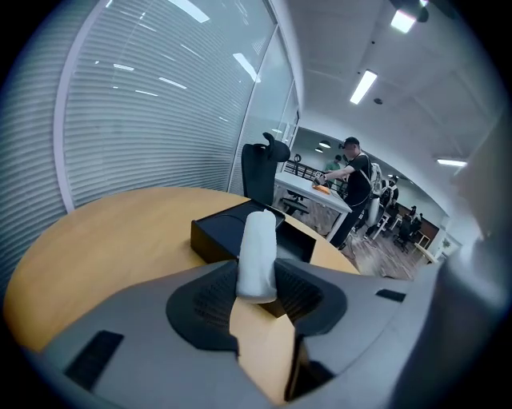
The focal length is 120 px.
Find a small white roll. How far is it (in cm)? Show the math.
Position in the image: (258, 249)
Endpoints: (239, 256), (275, 256)
Size in the image = 275 - 239 = 36 px
True size ≈ 3.1 cm
Depth = focal length × true size / size in the image = 120 × 3.1 / 36 = 10.3 cm
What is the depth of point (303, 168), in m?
4.175
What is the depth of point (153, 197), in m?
0.382
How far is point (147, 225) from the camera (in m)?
0.264
